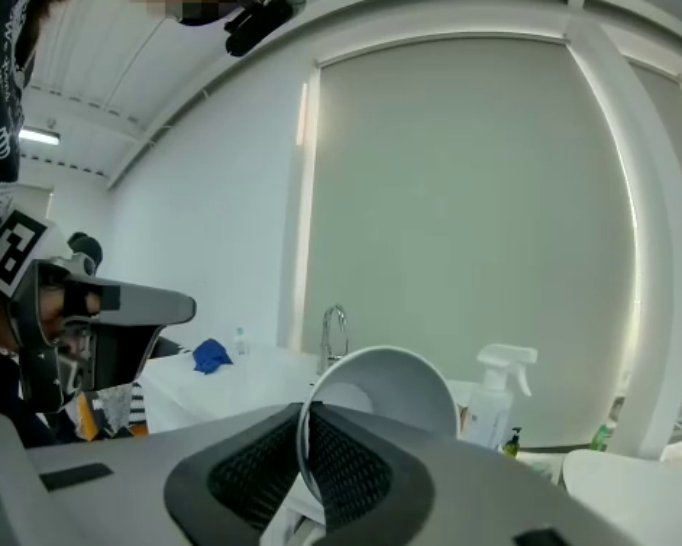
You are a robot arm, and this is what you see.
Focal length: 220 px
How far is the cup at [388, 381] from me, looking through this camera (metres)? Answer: Around 0.123 meters.
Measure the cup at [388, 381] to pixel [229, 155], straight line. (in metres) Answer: Just about 1.506 meters.
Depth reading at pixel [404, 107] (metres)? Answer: Roughly 0.964 meters.
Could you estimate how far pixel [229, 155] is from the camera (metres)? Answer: It's roughly 1.173 meters from the lens.
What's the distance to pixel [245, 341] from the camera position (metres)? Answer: Maybe 0.845 meters.
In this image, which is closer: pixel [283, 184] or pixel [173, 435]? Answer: The closer one is pixel [173, 435].
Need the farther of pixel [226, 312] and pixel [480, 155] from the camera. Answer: I think pixel [226, 312].
